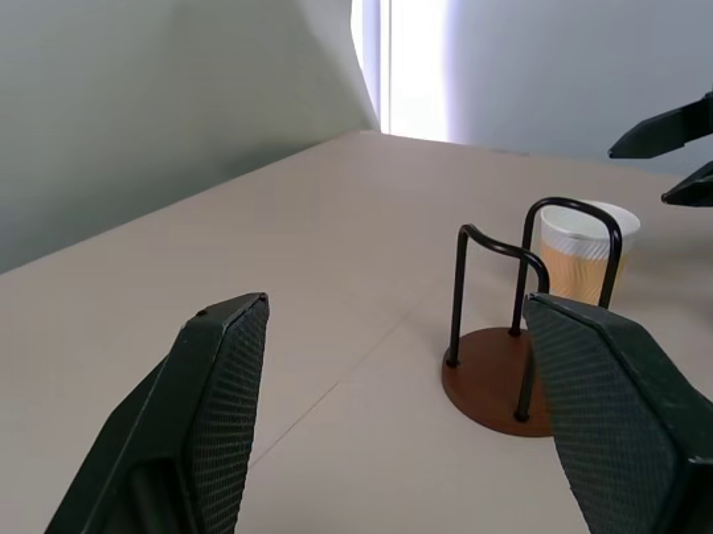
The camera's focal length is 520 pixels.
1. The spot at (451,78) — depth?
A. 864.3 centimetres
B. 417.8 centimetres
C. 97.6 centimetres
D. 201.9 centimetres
C
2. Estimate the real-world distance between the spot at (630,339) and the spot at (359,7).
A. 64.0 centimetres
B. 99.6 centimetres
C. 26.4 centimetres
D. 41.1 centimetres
B
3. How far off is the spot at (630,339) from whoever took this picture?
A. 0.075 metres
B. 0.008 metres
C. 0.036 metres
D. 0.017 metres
A
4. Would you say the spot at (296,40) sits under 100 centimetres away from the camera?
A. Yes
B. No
A
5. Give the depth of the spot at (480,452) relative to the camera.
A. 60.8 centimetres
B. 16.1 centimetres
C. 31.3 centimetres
C
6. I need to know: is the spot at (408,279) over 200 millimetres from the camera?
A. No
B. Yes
B
